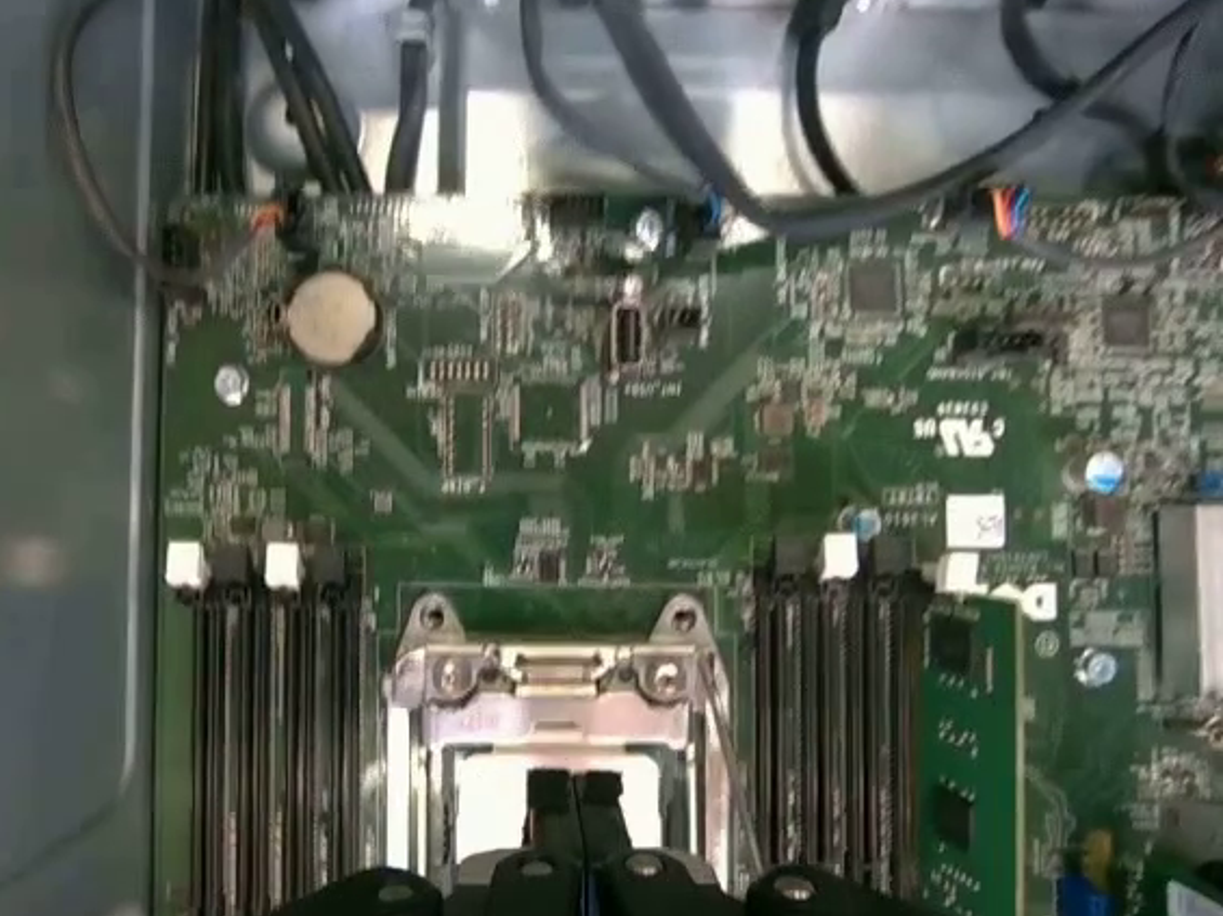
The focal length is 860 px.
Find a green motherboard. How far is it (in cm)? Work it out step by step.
Pixel: (903, 445)
Endpoints: (166, 573), (1159, 596)
Apparent size = sqrt((1159 - 166)^2 + (596 - 573)^2) = 993 px
Physical size: about 21.7 cm
Distance = focal length * physical size / apparent size = 860 * 21.7 / 993 = 18.8 cm
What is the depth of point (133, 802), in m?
0.185
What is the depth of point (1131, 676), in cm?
19.0
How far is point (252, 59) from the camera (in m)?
0.213
